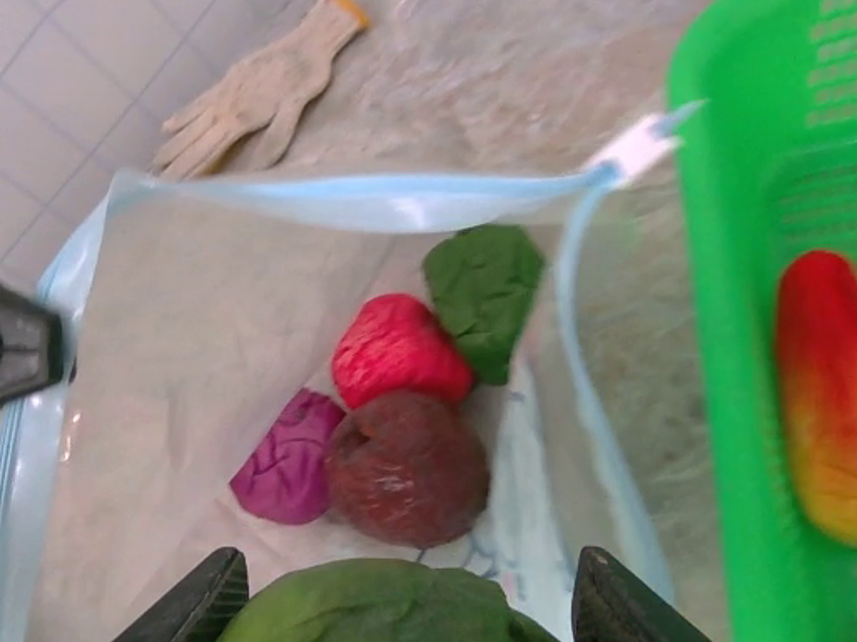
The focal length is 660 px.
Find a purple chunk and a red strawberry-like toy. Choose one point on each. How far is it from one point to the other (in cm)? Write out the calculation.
Purple chunk: at (286, 458), depth ≈ 33.4 cm
Red strawberry-like toy: at (395, 350), depth ≈ 33.2 cm
Difference across the image ≈ 7.8 cm
Depth difference = 33.4 - 33.2 = 0.2 cm
Straight-line distance = sqrt(difference across the image^2 + depth difference^2) = sqrt(7.8^2 + 0.2^2) = 7.8 cm
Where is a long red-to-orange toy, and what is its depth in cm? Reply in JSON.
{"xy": [839, 395], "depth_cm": 25.1}
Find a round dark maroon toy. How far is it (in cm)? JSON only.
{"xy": [405, 465], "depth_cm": 29.6}
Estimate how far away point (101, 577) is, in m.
0.429
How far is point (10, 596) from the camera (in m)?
0.137
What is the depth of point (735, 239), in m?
0.257
